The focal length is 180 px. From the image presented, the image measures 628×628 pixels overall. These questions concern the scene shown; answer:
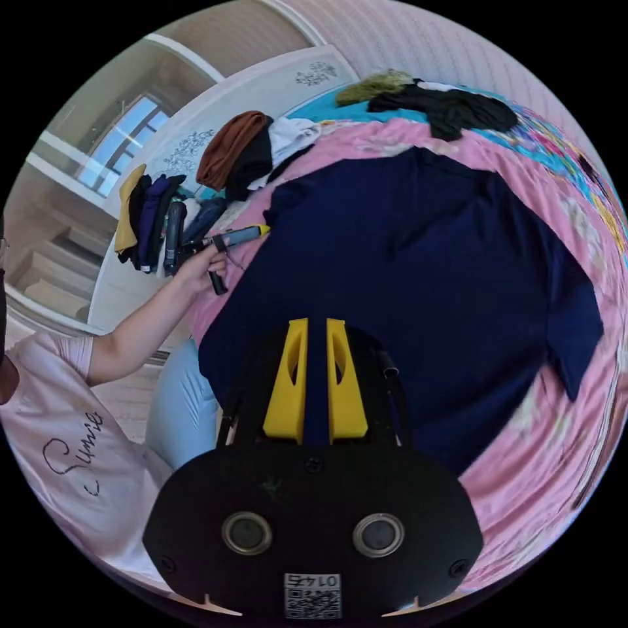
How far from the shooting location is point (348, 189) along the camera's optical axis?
0.781 feet

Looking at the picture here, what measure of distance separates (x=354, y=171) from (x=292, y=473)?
0.36 meters

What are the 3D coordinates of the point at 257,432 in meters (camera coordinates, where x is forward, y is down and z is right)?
(0.057, 0.040, -0.020)

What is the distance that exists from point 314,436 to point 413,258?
221mm

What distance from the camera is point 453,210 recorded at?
16.6cm

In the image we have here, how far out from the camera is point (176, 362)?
0.37 meters

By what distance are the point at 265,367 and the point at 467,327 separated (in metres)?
0.18

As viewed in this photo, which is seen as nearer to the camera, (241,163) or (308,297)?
(308,297)

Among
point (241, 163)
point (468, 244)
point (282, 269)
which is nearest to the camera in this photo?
point (468, 244)

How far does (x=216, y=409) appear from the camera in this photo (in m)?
0.39

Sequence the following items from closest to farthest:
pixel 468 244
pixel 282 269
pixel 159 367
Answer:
pixel 468 244
pixel 282 269
pixel 159 367

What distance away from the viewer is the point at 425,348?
152mm

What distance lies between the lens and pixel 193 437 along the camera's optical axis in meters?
0.30

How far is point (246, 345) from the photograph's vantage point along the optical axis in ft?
0.83

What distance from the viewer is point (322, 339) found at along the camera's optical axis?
20.7cm

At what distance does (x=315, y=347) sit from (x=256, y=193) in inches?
17.44

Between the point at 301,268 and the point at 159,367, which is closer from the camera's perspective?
the point at 301,268

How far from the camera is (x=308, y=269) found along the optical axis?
23.1 centimetres

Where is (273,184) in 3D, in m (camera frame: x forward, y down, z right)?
(0.377, -0.337, -0.094)

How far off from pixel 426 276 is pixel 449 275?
2.6cm

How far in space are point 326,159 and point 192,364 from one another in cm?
56.0

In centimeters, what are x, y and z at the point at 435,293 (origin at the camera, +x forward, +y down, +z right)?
(16.1, -2.7, 12.6)
